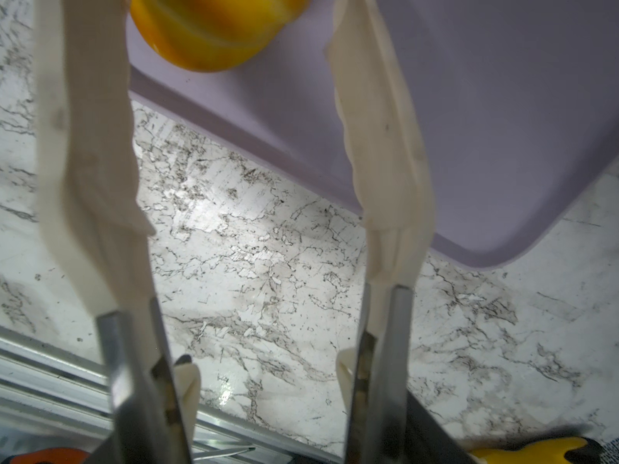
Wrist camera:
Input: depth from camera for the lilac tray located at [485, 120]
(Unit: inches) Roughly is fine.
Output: 6 in.
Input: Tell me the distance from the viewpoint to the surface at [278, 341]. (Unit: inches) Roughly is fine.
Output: 8 in.
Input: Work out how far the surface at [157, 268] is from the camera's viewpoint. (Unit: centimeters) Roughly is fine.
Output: 15 cm.
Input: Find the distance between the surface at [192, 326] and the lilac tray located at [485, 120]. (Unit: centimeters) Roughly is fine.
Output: 21 cm.
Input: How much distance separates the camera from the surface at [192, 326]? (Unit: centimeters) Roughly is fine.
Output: 18 cm.
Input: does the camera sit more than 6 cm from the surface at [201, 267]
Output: Yes.
